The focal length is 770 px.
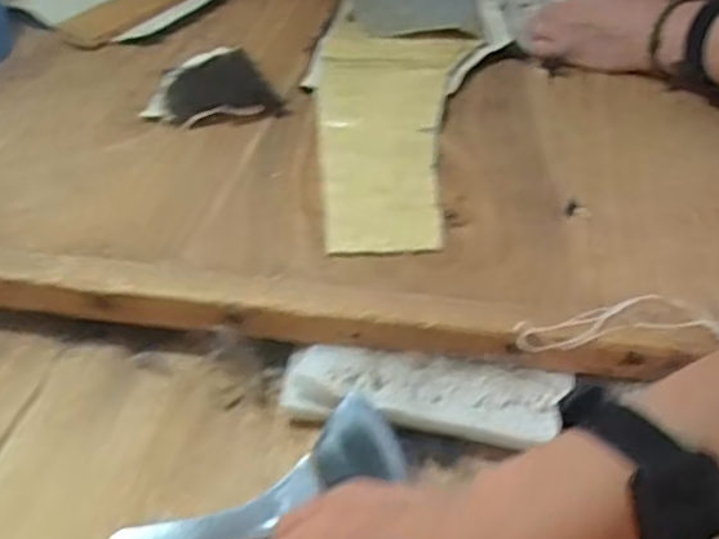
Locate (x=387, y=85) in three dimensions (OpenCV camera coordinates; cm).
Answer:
(2.4, -15.3, 62.9)

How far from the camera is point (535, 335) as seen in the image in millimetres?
408

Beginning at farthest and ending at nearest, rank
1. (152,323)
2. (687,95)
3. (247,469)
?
(687,95)
(152,323)
(247,469)

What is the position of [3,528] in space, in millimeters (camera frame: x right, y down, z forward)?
(-170, 123, 378)

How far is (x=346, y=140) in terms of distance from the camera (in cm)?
57.7

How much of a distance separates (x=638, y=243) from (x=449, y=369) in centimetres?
15.6

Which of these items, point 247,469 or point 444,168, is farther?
point 444,168

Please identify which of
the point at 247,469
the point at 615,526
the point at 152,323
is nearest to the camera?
the point at 615,526

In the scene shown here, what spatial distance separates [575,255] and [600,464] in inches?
8.56

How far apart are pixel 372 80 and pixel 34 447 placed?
382 millimetres

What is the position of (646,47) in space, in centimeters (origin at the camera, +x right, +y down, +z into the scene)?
(24.2, -18.7, 63.1)

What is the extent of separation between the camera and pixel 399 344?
427 mm

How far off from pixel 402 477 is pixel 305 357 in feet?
0.27

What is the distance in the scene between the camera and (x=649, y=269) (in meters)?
0.45

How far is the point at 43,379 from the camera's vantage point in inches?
17.66

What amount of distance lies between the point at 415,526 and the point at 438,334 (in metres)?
0.17

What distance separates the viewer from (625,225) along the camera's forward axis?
49.0 centimetres

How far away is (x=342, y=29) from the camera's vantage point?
2.398 ft

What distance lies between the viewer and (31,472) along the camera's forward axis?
0.40 metres

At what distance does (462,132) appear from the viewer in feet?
1.92

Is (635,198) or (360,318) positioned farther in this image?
(635,198)

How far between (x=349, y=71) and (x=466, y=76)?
10.3cm
